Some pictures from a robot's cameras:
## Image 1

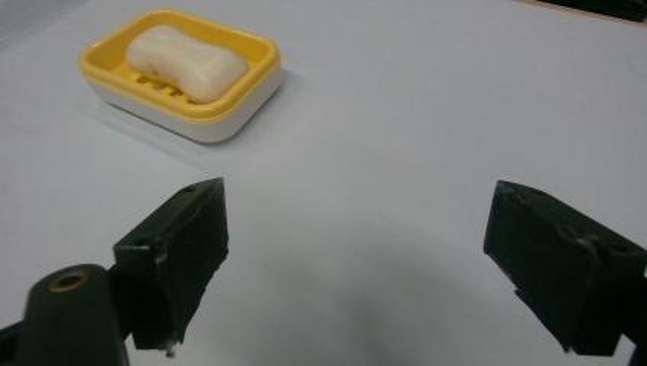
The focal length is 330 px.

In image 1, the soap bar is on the left.
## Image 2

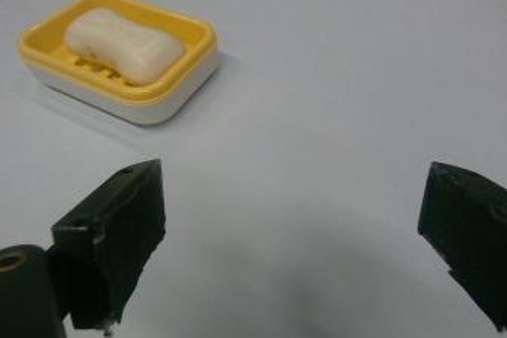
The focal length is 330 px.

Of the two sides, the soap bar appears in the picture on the left.
